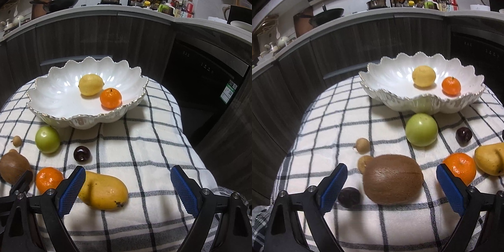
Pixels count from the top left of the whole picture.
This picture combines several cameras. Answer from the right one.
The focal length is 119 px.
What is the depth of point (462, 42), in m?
0.49
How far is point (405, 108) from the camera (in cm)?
18.2
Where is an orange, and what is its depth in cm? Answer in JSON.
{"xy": [451, 86], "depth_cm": 22.7}
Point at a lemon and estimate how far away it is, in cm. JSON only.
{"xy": [423, 76], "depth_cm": 25.3}
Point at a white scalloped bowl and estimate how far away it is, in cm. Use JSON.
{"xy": [393, 97], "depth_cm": 16.2}
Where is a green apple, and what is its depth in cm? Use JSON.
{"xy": [421, 129], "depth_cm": 15.1}
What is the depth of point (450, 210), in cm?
10.5
